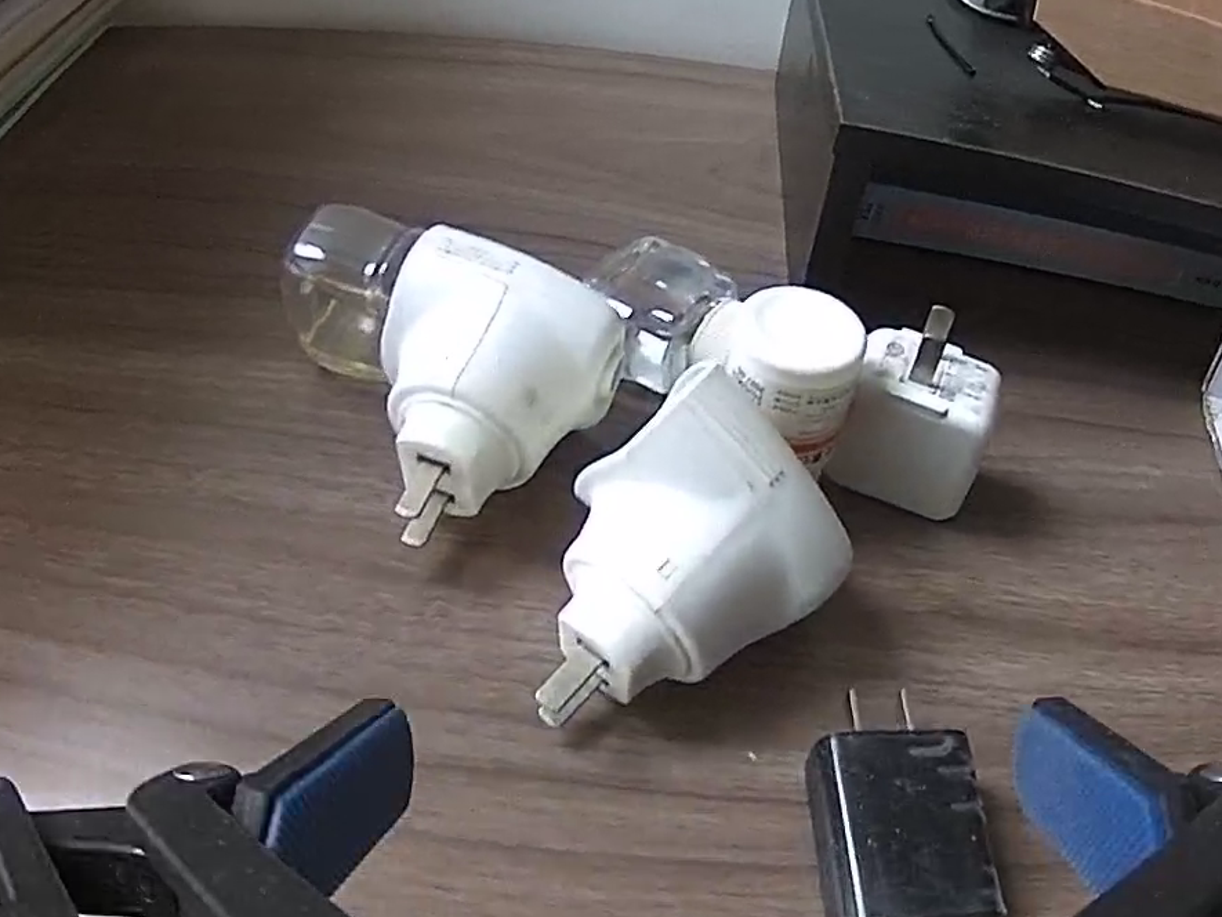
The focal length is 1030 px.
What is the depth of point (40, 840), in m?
0.077
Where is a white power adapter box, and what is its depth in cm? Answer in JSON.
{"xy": [925, 409], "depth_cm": 25.7}
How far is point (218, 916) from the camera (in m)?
0.070
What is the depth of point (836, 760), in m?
0.207
